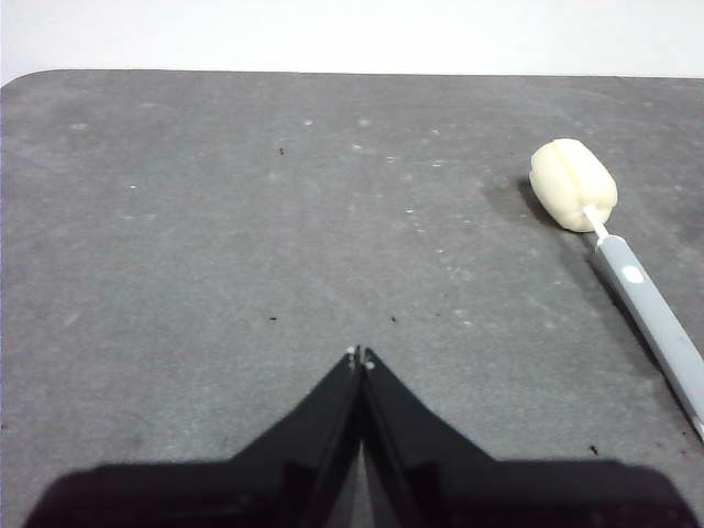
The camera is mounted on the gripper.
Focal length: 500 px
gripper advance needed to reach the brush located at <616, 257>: 20.4 cm
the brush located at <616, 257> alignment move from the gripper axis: Right 16.6 cm, down 4.0 cm
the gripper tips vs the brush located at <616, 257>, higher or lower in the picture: Lower
